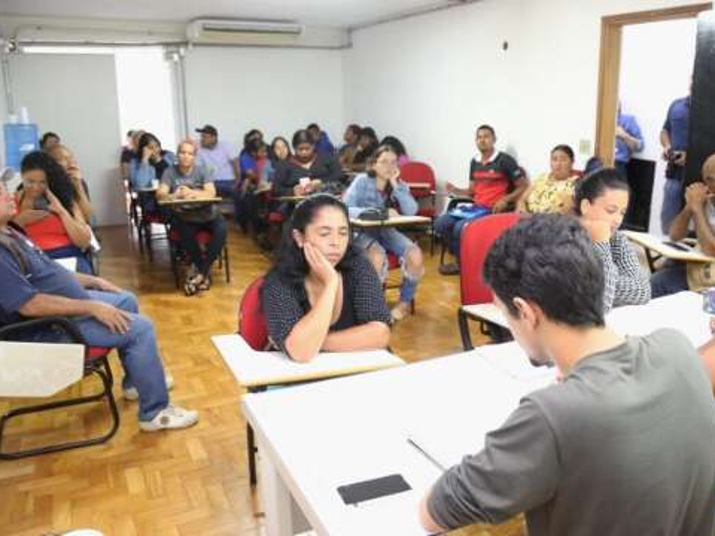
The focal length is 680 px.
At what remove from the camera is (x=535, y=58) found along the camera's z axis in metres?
6.03

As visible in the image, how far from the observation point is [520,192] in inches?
244

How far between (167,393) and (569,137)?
13.3 ft

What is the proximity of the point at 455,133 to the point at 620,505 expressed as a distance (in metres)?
6.82

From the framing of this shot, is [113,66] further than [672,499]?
Yes

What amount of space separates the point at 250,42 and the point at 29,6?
274cm

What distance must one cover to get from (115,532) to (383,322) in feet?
4.08

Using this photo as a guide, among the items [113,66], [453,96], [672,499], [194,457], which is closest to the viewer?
[672,499]

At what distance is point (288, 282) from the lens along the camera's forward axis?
2.33m

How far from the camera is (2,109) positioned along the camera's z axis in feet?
25.1

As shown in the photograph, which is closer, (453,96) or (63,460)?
(63,460)

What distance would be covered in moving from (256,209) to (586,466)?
275 inches

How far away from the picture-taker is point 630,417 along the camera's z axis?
0.99m

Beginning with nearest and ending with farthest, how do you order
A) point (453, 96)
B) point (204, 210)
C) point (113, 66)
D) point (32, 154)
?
point (32, 154)
point (204, 210)
point (453, 96)
point (113, 66)

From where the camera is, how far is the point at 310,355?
7.16 ft

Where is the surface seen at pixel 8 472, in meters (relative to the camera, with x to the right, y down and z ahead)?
(-1.48, 0.87, 2.96)

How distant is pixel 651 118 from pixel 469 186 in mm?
2095

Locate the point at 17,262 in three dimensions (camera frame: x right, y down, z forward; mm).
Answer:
(-1420, -22, 2924)

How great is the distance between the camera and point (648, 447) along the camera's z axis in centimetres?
100

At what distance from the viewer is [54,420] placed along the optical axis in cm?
344

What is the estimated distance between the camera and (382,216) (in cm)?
472

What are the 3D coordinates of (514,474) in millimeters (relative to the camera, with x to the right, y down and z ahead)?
(240, 315, 1018)

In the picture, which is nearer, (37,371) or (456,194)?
(37,371)
